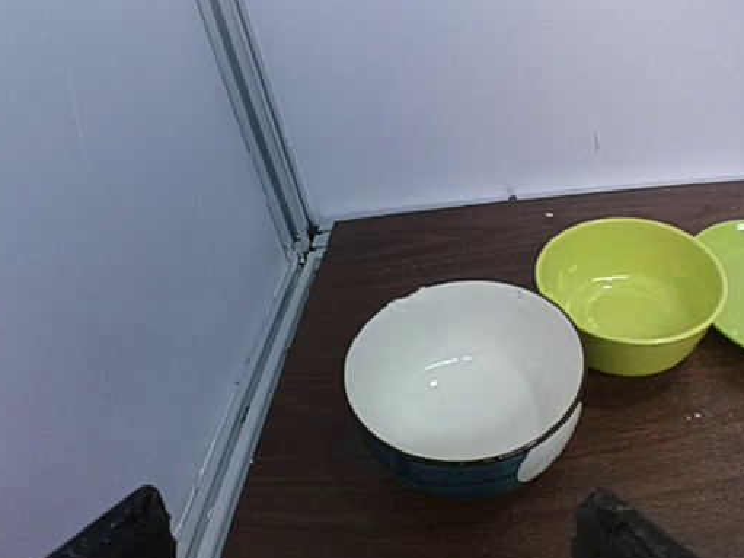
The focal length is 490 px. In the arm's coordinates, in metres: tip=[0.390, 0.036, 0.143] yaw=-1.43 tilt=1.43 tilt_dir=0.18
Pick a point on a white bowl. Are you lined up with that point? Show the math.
White bowl: pixel (465, 370)
Spot straight below the gripper: below the image
Gap right in the image: about 0.029 m
Gap up in the image: about 0.137 m
Image right, in the arm's axes = (cos(yaw), sin(yaw)) = (cos(-1.43), sin(-1.43)) = (0.140, -0.990)
Image up, in the arm's axes = (-sin(yaw), cos(yaw)) = (0.990, 0.140)
Move = gap right * image right + gap up * image up = 0.029 * (0.140, -0.990) + 0.137 * (0.990, 0.140) = (0.140, -0.010) m
New position = tip + move = (0.390, 0.036) + (0.140, -0.010) = (0.530, 0.026) m
Distance to move = sqrt(0.140^2 + (-0.010)^2) = 0.140 m
Lined up (within 0.02 m)? 0.140 >= 0.02, so no
